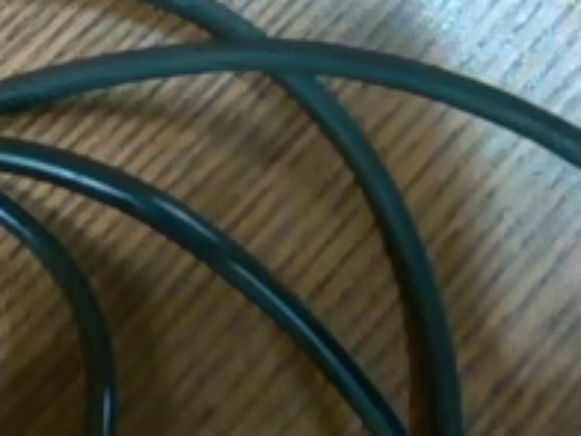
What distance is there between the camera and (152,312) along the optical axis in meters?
0.124

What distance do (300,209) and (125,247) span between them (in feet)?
0.082

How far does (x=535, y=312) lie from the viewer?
0.482 feet

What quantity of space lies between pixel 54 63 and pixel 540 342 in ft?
0.260

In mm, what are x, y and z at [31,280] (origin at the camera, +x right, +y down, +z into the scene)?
(-33, 8, 118)

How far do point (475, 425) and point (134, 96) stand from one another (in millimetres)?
65

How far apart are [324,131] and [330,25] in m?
0.017

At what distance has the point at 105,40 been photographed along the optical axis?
125 mm

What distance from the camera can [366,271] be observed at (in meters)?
0.137

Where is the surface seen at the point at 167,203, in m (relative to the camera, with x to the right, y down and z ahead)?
(-0.016, -0.002, 0.120)

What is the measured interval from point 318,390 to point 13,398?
0.134 feet

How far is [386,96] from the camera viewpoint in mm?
141

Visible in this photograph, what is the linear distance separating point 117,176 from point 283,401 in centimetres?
3.7

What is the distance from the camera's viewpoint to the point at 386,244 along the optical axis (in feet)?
0.448

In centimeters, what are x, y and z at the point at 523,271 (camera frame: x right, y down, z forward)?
(3.2, 0.8, 14.7)

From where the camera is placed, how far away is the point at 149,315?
0.124m

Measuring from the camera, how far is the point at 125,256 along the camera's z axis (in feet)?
0.405

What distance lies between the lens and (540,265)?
148mm
